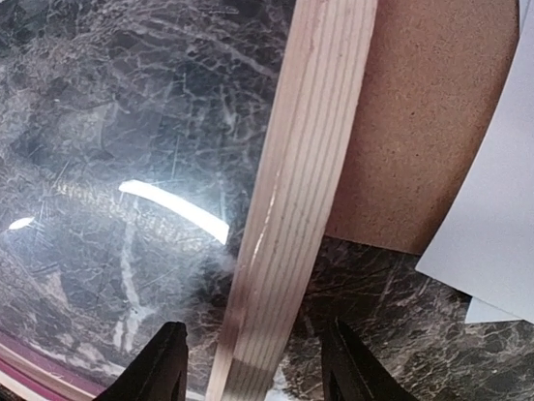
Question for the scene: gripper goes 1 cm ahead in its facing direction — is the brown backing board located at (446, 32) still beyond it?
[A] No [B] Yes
B
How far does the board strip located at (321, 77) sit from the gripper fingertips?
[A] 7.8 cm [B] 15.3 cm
A
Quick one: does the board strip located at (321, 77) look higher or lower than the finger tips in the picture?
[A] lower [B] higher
B
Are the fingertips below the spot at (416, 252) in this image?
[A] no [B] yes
B
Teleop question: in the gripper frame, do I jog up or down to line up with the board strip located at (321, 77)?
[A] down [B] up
B
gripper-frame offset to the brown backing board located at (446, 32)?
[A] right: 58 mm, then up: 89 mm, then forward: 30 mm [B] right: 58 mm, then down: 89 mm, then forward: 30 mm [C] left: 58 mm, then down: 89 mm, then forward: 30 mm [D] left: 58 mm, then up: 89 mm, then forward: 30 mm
A
